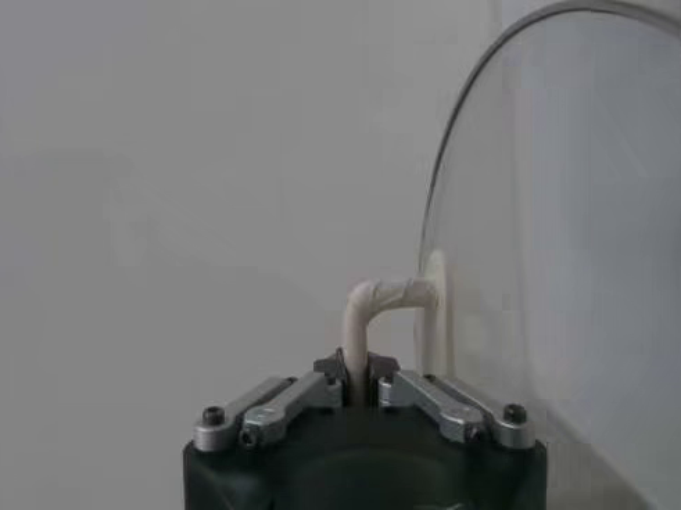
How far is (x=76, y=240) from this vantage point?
471mm

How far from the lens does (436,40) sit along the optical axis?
50.0cm

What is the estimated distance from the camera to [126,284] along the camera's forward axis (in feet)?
1.566

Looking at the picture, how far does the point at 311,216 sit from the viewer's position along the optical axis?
495 millimetres

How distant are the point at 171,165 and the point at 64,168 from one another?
0.365 feet

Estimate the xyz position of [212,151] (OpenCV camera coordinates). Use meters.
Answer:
(-0.136, -0.110, 0.482)

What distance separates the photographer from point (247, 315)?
48.9 centimetres

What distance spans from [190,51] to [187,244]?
0.669ft

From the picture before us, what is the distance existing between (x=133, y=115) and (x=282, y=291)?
0.243 metres

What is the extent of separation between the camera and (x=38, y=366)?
0.471 m

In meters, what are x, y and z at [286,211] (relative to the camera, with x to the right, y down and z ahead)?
(-0.059, -0.047, 0.491)

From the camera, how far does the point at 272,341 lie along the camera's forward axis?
0.492m

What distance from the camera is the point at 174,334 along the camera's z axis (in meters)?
0.482

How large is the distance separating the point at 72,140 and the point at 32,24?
0.416ft

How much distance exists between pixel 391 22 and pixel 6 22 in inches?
15.93

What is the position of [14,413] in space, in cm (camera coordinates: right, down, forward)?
(-34.7, 16.9, 47.0)

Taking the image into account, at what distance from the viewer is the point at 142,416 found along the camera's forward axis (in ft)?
1.577

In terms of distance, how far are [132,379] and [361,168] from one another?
1.098 feet
